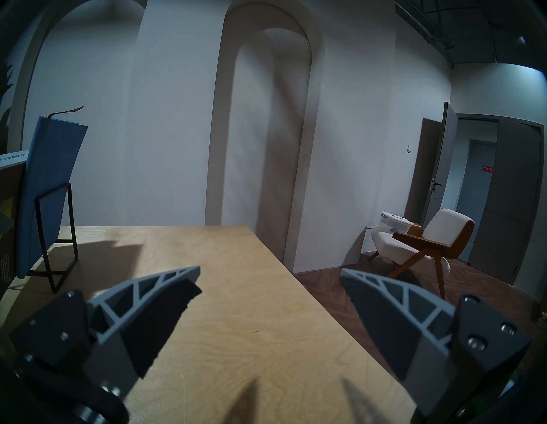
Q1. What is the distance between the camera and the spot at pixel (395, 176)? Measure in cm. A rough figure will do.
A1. Maybe 246 centimeters.

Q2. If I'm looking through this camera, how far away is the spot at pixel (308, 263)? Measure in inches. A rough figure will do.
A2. I'd estimate 76 inches.

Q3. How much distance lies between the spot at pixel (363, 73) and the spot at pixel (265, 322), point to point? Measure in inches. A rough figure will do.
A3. They're about 82 inches apart.

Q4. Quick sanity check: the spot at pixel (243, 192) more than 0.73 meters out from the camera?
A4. yes

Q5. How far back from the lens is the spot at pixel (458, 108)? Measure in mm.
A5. 2618 millimeters.

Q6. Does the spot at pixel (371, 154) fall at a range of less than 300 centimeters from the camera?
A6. yes

